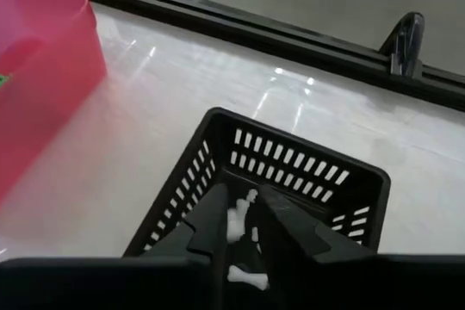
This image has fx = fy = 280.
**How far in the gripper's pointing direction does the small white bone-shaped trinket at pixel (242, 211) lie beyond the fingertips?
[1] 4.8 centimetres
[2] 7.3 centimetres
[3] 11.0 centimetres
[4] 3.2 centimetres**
[2]

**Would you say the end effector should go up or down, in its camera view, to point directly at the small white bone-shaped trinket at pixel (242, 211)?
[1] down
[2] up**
[1]

